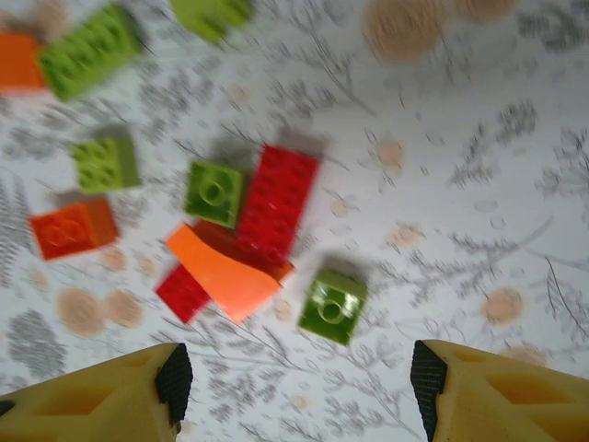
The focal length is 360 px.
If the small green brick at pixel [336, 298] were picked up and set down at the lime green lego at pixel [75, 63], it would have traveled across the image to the left.
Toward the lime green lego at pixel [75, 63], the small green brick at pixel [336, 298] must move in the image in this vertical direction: up.
